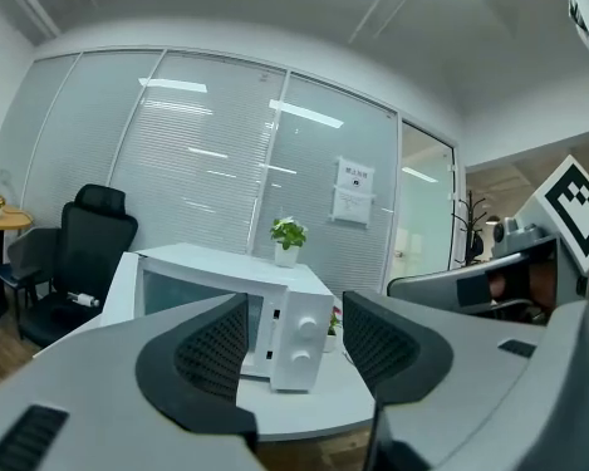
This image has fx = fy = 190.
depth of the spot at pixel <248, 367>
Reply in plain English. Roughly 16.8 inches from the viewpoint.
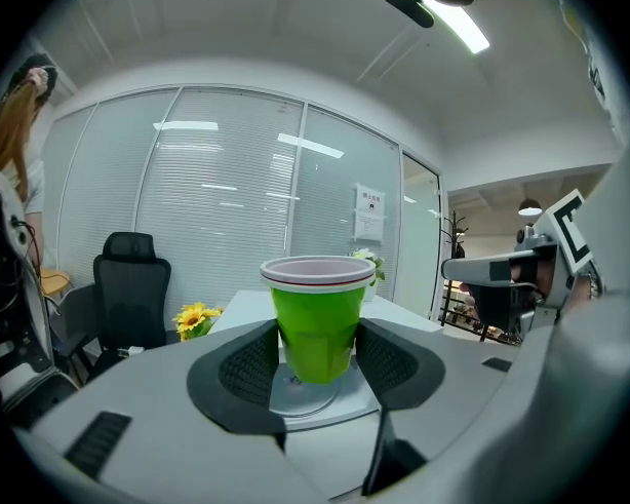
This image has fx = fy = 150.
depth of the spot at pixel <268, 225>
Reply in plain English. Roughly 41.9 inches from the viewpoint.
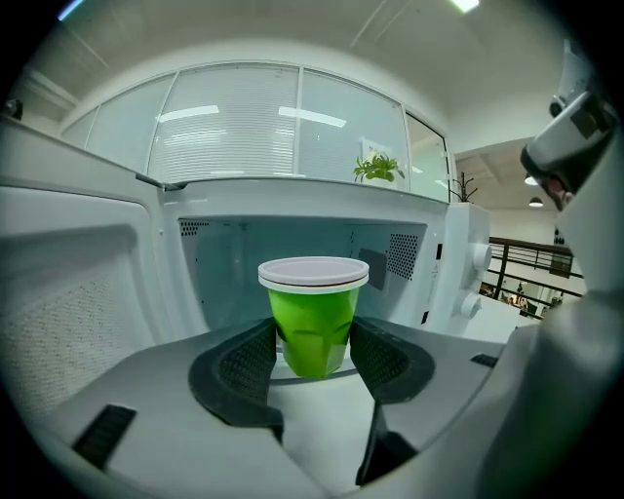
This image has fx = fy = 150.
depth of the spot at pixel <295, 173>
Reply in plain English. Roughly 38.7 inches from the viewpoint.
